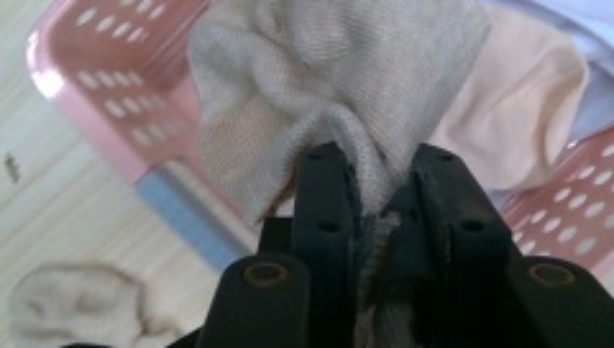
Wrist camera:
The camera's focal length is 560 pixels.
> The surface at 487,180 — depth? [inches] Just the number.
10.2
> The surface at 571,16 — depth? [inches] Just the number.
9.2
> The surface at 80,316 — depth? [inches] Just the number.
12.0
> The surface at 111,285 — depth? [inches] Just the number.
11.8
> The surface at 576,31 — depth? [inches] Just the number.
9.3
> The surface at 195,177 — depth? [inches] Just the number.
9.0
